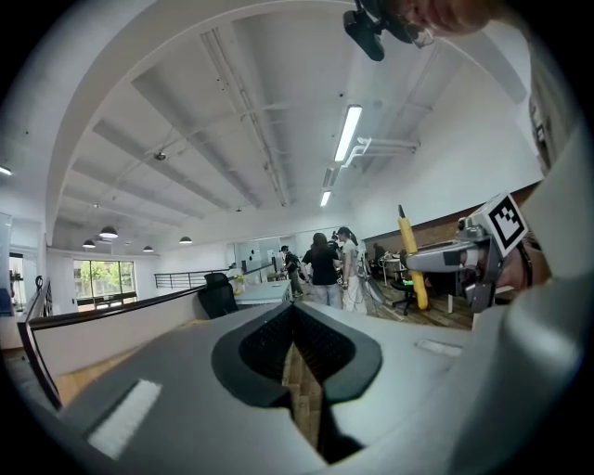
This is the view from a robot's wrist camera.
* **range offset the point at (189, 203) behind the point at (200, 173):** 1.42 m
* **lens-to-point at (207, 197) distance:** 4.52 m
* **the point at (200, 122) camera depth:** 1.79 m
* **Euclidean the point at (242, 198)–the point at (391, 277):** 6.04 m
* **farther from camera (the point at (391, 277) vs the point at (404, 171)):** the point at (391, 277)
* **the point at (242, 198) depth (from camera):** 5.42 m
* **point-to-point distance the point at (207, 197)–the point at (200, 122):** 3.17 m
